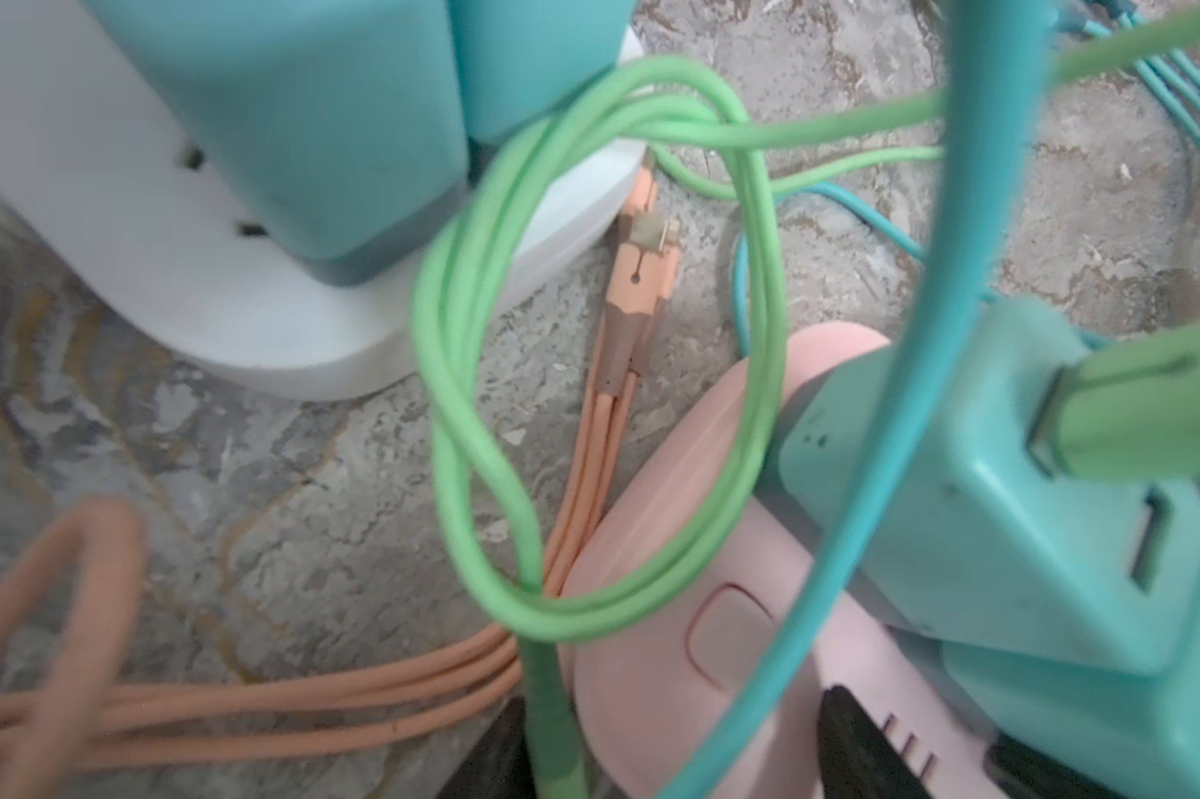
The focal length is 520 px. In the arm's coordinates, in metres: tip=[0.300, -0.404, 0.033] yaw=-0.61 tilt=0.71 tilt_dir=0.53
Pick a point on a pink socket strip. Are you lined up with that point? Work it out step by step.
Pink socket strip: at (632, 692)
Where the gripper would land, going straight down: (673, 720)
Gap right in the picture ≈ -0.010 m
Gap up in the picture ≈ 0.007 m
Picture right, in the arm's axes = (cos(yaw), sin(yaw)) = (cos(-0.61), sin(-0.61)) = (0.820, -0.573)
Picture up, in the arm's axes = (-sin(yaw), cos(yaw)) = (0.573, 0.820)
Move = gap right · picture right + gap up · picture up = -0.010 · (0.820, -0.573) + 0.007 · (0.573, 0.820) = (-0.004, 0.011) m
Goal = tip + move = (0.300, -0.404) + (-0.004, 0.011) = (0.296, -0.393) m
Length of the move = √((-0.004)² + 0.011²) = 0.012 m
Lined up (within 0.02 m)? 0.012 < 0.02, so yes
